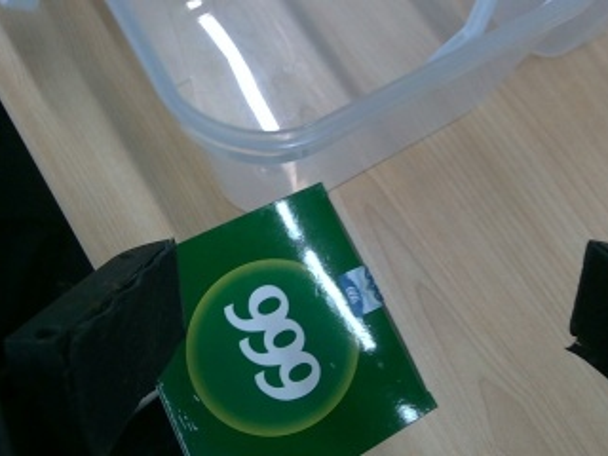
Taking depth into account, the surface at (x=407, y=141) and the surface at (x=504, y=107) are 2.8 inches apart.
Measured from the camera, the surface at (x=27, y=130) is 9.0 inches away.
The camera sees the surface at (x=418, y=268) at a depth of 8.7 inches.
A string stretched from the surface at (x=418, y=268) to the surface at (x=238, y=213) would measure 4.0 inches.
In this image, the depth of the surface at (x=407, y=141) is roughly 9.3 inches.
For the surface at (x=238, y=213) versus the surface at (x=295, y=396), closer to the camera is the surface at (x=295, y=396).
